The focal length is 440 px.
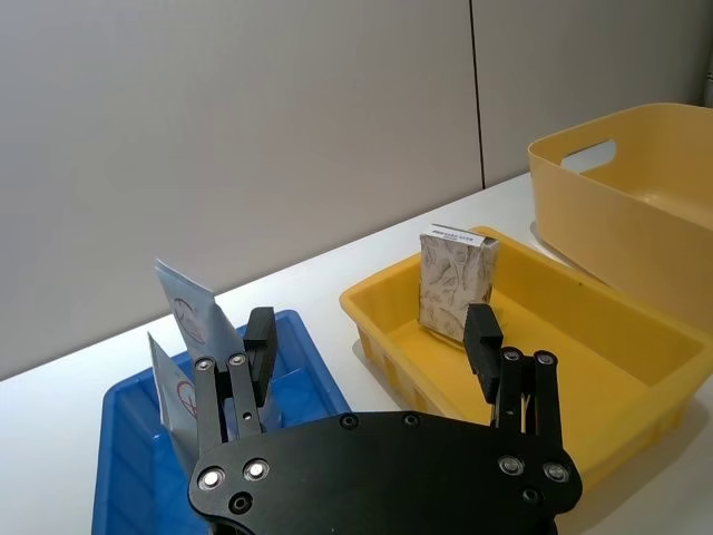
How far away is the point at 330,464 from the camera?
0.11 m

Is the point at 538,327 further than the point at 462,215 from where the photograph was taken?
No

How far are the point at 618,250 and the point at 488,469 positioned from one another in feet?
1.23

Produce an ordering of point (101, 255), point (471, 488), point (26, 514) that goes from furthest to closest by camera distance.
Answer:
point (101, 255) > point (26, 514) > point (471, 488)

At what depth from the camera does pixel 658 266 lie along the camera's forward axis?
37.3 centimetres

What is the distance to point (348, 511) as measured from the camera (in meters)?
0.10

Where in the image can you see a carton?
[453,284]

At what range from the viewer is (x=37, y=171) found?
424 mm

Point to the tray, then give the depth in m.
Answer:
[624,368], 0.365 m

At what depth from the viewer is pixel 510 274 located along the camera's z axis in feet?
1.48

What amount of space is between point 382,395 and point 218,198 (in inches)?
11.79

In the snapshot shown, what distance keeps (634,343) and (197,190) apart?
0.46 meters

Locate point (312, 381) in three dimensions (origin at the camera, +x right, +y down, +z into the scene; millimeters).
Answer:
(-42, 110, 429)

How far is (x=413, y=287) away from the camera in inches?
17.89

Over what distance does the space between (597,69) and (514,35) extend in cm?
18.8

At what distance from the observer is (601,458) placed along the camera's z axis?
242mm

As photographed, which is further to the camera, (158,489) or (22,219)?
(22,219)

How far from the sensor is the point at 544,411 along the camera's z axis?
140 millimetres

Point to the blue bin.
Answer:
(301, 358)

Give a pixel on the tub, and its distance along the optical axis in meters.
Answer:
(624, 156), 0.559 meters

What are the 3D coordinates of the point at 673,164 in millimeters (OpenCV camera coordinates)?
(402, -132, 547)
